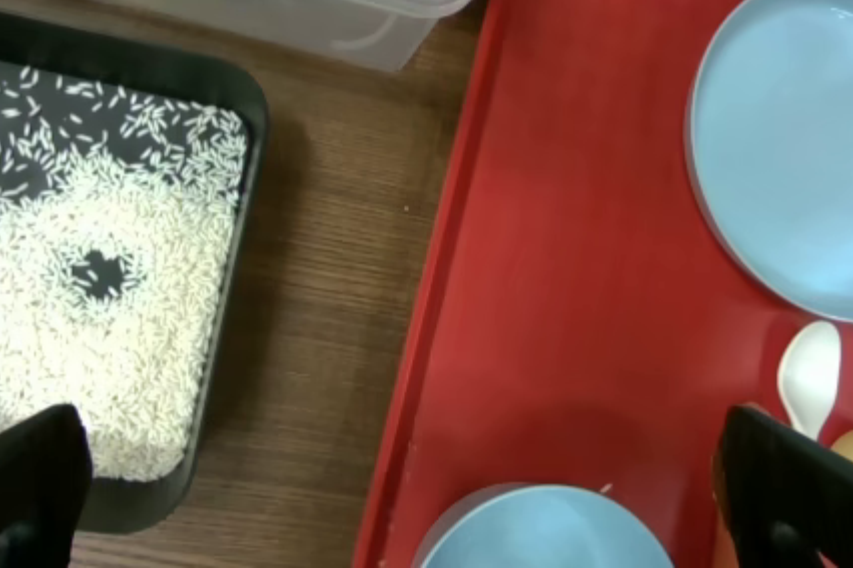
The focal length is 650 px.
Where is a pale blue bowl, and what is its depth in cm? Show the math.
Position in the image: (519, 527)
Endpoints: (435, 526), (643, 526)
Size in pixels = 643 − 435 = 208 px
Physical size ≈ 8.5 cm
Depth = focal length × physical size ÷ size in pixels = 650 × 8.5 ÷ 208 = 26.6 cm
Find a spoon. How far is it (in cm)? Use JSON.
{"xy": [813, 355], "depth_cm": 32.4}
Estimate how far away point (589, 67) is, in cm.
33.6
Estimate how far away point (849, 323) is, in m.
0.341
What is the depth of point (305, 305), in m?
0.299
